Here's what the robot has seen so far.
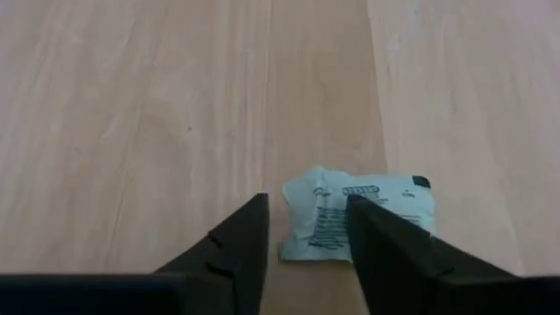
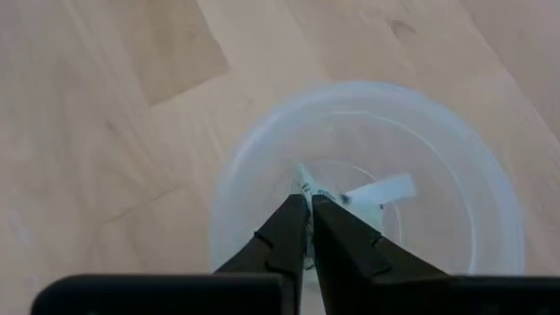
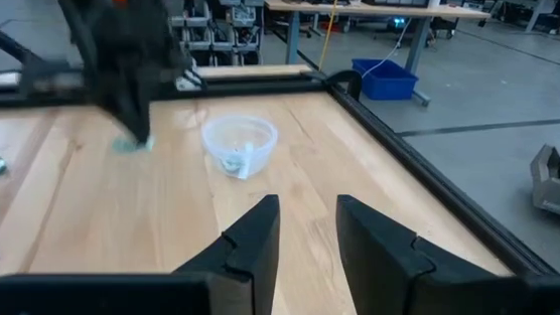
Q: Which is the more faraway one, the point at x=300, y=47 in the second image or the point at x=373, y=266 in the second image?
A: The point at x=300, y=47 in the second image
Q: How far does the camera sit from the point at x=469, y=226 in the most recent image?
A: 41 cm
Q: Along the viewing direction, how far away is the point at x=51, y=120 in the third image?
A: 54 cm
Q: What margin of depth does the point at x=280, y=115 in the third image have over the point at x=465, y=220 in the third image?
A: 21 cm
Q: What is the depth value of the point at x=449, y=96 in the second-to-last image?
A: 18 cm
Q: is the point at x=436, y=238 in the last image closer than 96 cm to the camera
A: Yes
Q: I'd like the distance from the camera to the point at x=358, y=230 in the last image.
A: 8 cm
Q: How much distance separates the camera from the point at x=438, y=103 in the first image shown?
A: 13 cm
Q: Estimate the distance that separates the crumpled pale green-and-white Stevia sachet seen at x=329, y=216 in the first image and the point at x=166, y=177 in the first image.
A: 5 cm
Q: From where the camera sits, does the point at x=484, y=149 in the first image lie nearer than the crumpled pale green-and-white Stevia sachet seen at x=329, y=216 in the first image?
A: No
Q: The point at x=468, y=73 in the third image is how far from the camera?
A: 381 cm
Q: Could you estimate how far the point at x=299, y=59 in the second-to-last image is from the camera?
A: 18 cm
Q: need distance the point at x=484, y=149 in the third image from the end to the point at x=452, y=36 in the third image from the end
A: 5 cm
